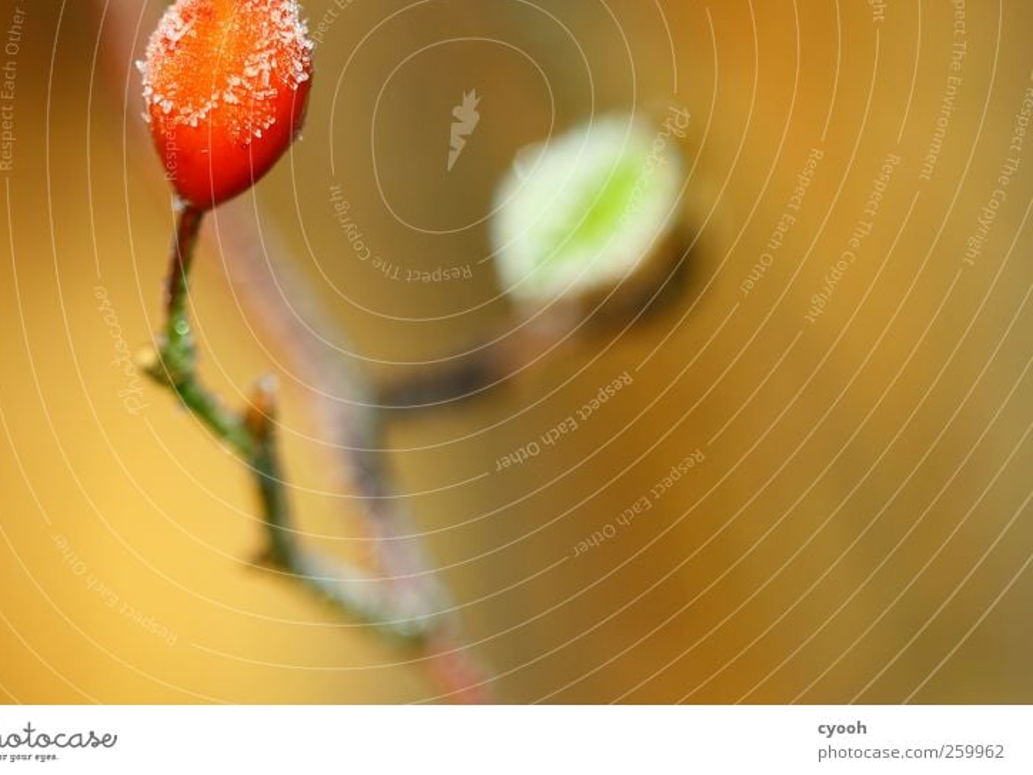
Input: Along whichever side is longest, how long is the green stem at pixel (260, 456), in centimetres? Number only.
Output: 3.4
